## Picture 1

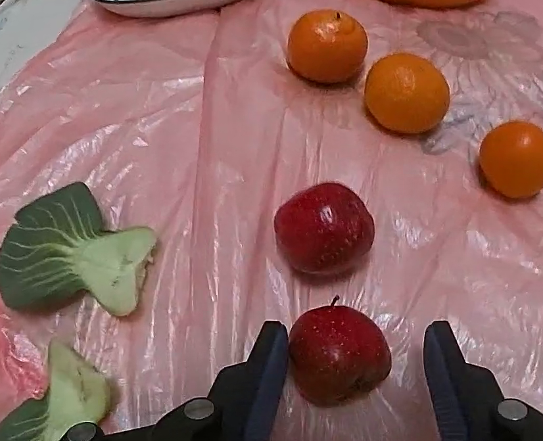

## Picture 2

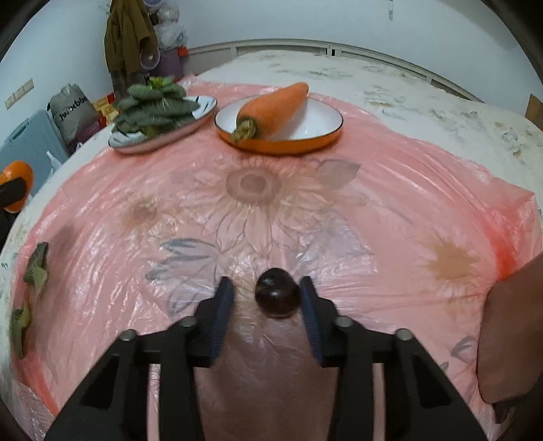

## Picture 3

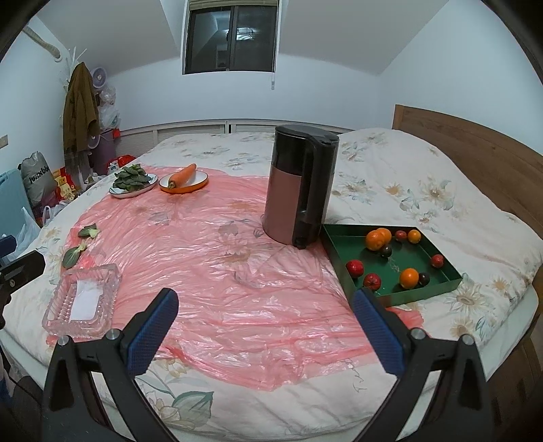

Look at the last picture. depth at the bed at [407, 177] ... 71.7 cm
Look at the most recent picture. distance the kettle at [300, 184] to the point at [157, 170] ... 65.6 cm
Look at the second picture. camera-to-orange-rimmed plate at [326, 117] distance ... 24.5 cm
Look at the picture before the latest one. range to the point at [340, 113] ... 24.7 cm
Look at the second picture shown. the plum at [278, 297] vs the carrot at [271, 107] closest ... the plum
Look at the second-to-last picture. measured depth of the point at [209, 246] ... 14.7 cm
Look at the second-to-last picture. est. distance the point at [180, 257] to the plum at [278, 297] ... 7.7 cm
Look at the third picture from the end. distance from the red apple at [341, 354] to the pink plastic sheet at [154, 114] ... 14.7 cm
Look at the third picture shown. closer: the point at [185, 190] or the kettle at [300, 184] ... the kettle at [300, 184]
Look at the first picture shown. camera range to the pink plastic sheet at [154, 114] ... 19.5 cm
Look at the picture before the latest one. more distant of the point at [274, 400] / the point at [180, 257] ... the point at [180, 257]
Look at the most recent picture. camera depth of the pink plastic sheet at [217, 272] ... 33.8 cm
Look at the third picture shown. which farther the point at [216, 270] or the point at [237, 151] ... the point at [237, 151]
